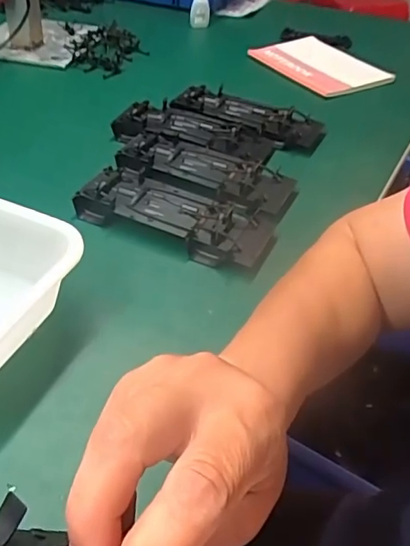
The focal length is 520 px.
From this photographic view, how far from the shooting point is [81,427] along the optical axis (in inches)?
13.77

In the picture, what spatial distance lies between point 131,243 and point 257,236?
12.1cm

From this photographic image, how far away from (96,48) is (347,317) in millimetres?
717

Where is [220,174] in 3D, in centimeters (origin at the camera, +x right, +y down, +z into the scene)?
(1.6, -10.6, 56.1)

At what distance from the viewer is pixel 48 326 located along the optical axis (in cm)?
40.0

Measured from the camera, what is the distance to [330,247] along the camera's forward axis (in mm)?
366

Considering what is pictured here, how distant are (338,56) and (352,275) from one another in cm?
65.4

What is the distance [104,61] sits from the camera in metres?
0.82

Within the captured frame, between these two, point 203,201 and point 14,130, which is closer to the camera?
point 203,201

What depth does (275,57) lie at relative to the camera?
867 mm

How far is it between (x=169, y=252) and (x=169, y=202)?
0.190 feet

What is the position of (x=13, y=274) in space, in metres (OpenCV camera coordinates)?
(-0.167, 0.001, 0.437)

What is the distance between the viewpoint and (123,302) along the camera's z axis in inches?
17.21

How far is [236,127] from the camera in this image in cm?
63.2

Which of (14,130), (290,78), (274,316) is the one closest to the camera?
(274,316)

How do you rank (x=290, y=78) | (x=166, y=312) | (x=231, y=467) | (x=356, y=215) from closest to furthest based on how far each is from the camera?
(x=231, y=467) < (x=356, y=215) < (x=166, y=312) < (x=290, y=78)

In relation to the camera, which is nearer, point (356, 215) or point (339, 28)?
point (356, 215)

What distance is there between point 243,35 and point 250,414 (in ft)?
3.60

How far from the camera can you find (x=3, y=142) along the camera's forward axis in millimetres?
694

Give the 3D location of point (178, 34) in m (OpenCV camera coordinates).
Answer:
(-0.049, -0.443, 0.950)

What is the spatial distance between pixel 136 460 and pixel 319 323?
17.0 cm

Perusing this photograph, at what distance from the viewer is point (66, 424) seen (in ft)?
1.15
